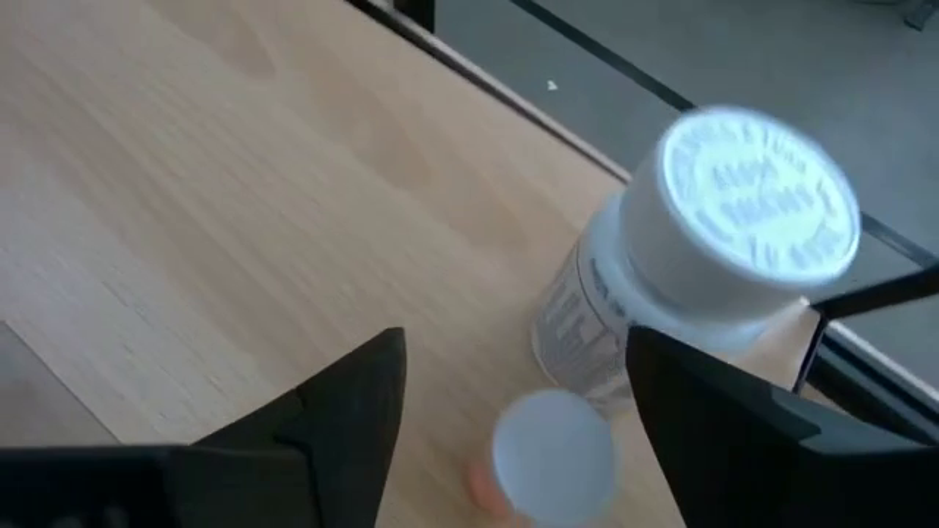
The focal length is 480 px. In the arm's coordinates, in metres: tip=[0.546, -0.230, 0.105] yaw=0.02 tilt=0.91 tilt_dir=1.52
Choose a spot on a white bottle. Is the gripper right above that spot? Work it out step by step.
White bottle: at (690, 279)
Going straight down, the gripper lands at: (497, 404)
Offset right in the picture ≈ 0.027 m
Offset up in the picture ≈ 0.003 m
Picture right, in the arm's axes = (cos(yaw), sin(yaw)) = (cos(0.02), sin(0.02)) = (1.000, 0.020)
Picture up, in the arm's axes = (-sin(yaw), cos(yaw)) = (-0.020, 1.000)
Move = offset right × picture right + offset up × picture up = 0.027 × (1.000, 0.020) + 0.003 × (-0.020, 1.000) = (0.027, 0.004) m
Goal = tip + move = (0.546, -0.230) + (0.027, 0.004) = (0.573, -0.226) m
Length of the move = √(0.027² + 0.004²) = 0.027 m
Lined up (within 0.02 m)? 0.027 ≥ 0.02, so no
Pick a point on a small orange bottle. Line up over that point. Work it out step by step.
Small orange bottle: at (546, 455)
Going straight down, the gripper lands at: (497, 404)
Offset right in the picture ≈ 0.002 m
Offset up in the picture ≈ -0.025 m
Picture right, in the arm's axes = (cos(yaw), sin(yaw)) = (cos(0.02), sin(0.02)) = (1.000, 0.020)
Picture up, in the arm's axes = (-sin(yaw), cos(yaw)) = (-0.020, 1.000)
Move = offset right × picture right + offset up × picture up = 0.002 × (1.000, 0.020) + (-0.025) × (-0.020, 1.000) = (0.003, -0.025) m
Goal = tip + move = (0.546, -0.230) + (0.003, -0.025) = (0.549, -0.255) m
Length of the move = √(0.003² + (-0.025)²) = 0.025 m
Lined up before moving (within 0.02 m)? 0.025 ≥ 0.02, so no
